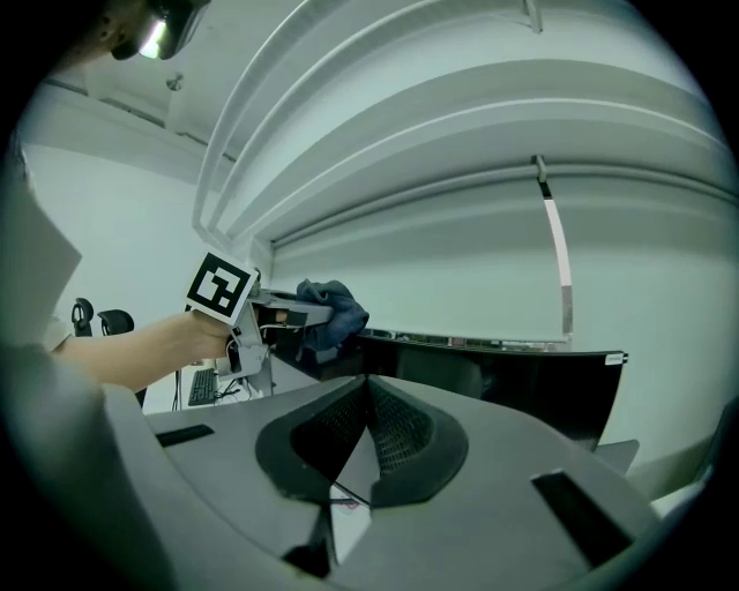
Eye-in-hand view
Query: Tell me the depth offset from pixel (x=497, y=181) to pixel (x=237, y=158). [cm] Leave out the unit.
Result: 127.1
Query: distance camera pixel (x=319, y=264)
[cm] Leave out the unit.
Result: 103.7
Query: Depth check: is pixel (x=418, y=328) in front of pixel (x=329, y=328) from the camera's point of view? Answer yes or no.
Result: no
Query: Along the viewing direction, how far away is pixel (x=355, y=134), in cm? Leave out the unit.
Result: 62.8
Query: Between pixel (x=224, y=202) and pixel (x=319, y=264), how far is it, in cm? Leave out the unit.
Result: 106.8
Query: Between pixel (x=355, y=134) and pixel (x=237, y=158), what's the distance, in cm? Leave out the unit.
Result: 245.2
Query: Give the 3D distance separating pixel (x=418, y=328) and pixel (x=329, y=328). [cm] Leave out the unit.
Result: 46.1
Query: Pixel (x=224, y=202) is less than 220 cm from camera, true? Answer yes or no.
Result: yes
